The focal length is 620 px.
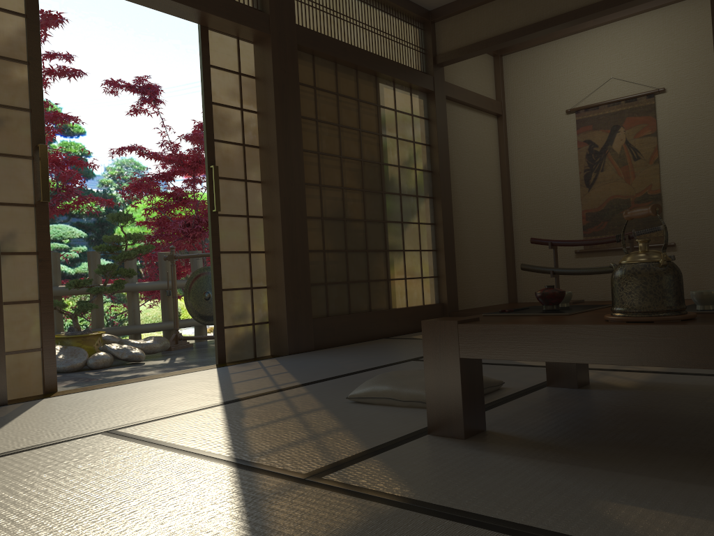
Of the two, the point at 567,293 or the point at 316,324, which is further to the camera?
the point at 316,324

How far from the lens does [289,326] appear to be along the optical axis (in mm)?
4267

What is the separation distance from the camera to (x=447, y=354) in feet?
6.06

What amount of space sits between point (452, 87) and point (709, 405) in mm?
4616

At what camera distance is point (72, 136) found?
9563 millimetres

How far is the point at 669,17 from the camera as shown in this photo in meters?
5.82

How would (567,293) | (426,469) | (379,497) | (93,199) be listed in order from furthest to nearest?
1. (93,199)
2. (567,293)
3. (426,469)
4. (379,497)

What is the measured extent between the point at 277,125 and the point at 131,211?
654 cm

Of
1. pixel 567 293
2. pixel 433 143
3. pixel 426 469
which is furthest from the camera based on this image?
pixel 433 143

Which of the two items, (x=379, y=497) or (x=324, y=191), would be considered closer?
(x=379, y=497)

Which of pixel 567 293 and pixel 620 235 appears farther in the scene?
pixel 620 235

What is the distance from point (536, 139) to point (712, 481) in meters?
5.77

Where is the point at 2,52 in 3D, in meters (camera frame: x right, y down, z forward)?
(-1.81, -1.10, 3.16)

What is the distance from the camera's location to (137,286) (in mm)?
6334

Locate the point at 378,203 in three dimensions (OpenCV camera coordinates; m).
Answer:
(0.19, -0.55, 5.25)

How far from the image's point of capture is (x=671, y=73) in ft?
19.1

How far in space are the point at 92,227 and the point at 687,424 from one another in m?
9.42

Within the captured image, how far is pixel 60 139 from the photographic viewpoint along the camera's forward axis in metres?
9.44

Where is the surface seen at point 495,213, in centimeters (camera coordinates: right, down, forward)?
(151, -60, 677)

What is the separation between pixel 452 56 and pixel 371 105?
3.54ft

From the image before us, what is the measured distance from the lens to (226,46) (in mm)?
4249

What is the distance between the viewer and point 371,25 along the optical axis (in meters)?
5.30

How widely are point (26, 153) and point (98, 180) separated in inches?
276
